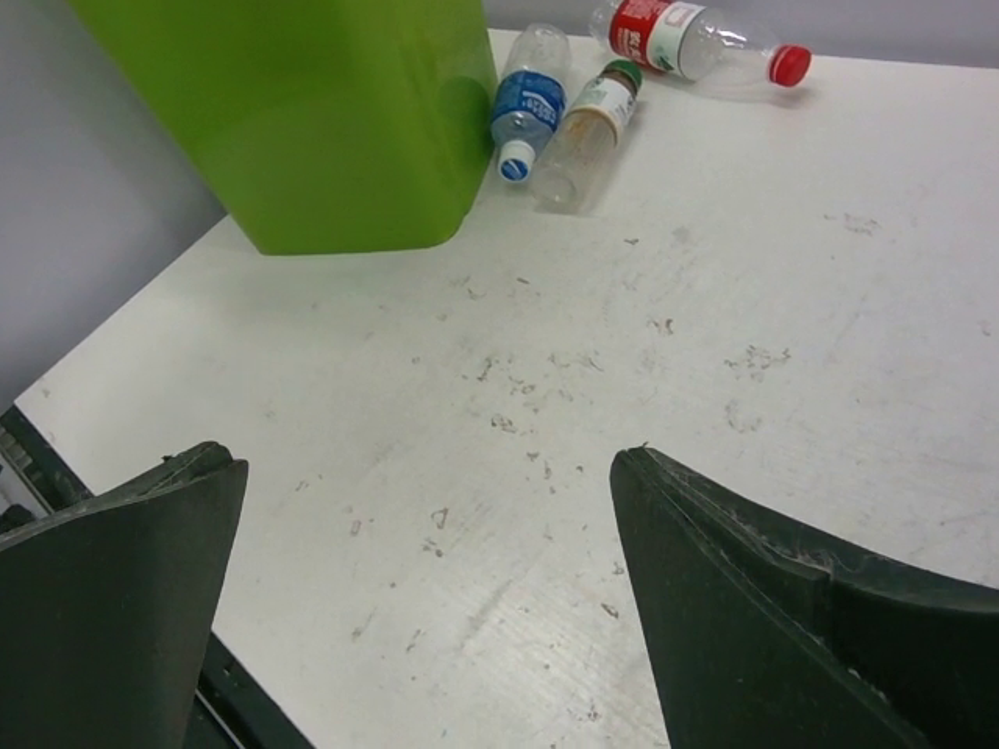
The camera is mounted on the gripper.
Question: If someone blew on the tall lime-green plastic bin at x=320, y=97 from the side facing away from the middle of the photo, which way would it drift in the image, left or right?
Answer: right

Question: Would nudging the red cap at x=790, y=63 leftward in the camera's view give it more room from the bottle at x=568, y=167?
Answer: no

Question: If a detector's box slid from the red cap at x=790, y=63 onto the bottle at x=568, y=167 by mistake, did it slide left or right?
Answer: left

